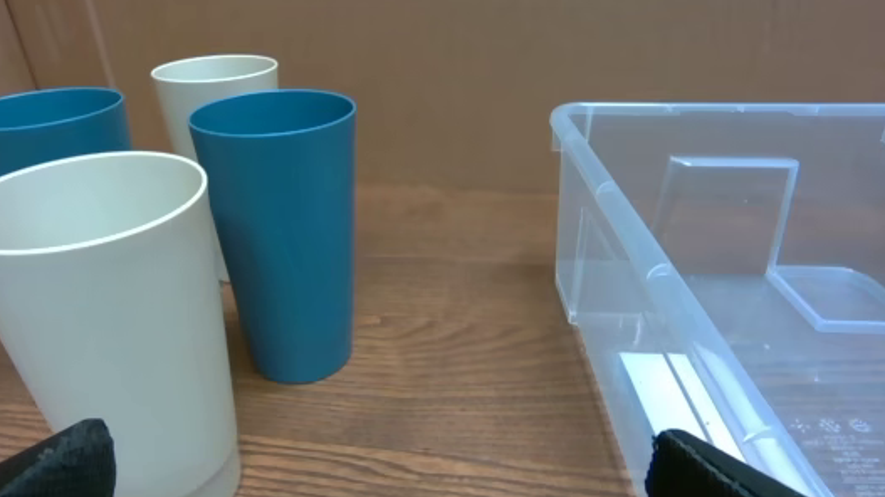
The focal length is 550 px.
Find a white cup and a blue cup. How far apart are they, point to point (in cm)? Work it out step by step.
White cup: pixel (84, 262), depth ~ 17.1 cm
Blue cup: pixel (274, 136), depth ~ 25.5 cm
Gap across the image ~ 7.2 cm
Depth gap = 25.5 - 17.1 = 8.4 cm
Distance = sqrt(gap across the image**2 + depth gap**2) = sqrt(7.2**2 + 8.4**2) = 11.1 cm
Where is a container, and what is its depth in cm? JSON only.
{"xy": [741, 220], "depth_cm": 41.1}
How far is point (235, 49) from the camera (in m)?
0.578
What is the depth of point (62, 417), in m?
0.207
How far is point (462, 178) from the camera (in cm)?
61.4
